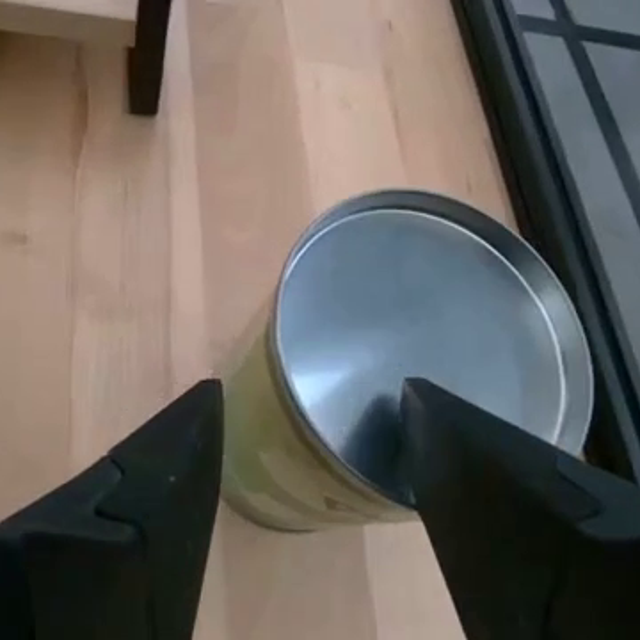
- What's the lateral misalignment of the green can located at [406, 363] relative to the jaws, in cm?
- 1.7 cm to the right
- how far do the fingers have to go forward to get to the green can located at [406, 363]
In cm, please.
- 0.7 cm
